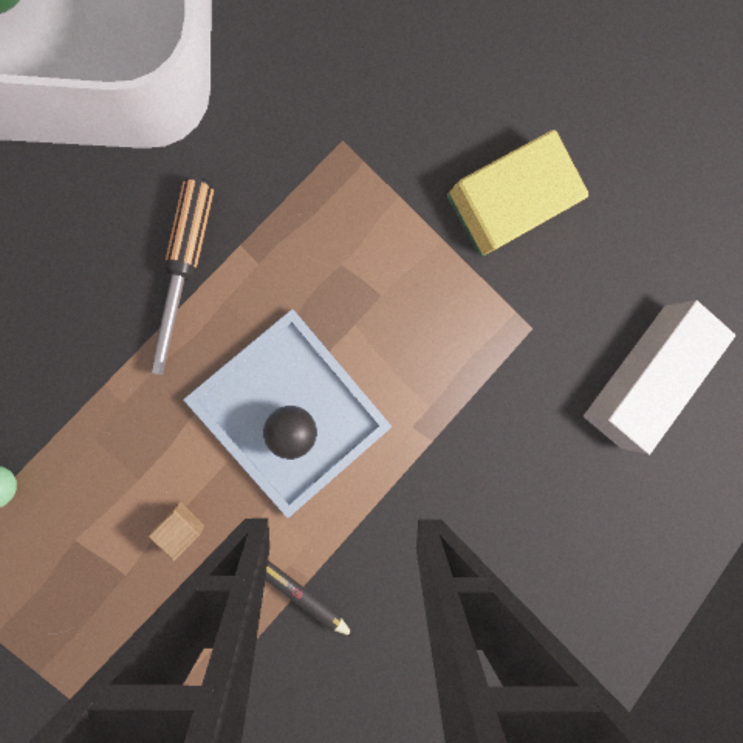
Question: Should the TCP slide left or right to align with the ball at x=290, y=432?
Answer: left

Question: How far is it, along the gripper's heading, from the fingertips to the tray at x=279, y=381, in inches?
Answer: 11.0 inches

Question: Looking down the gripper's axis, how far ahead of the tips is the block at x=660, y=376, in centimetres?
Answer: 28.4 centimetres

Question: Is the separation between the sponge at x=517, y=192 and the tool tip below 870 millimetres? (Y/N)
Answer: Y

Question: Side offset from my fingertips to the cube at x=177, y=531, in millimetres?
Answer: left by 118 millimetres

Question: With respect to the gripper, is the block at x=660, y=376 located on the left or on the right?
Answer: right

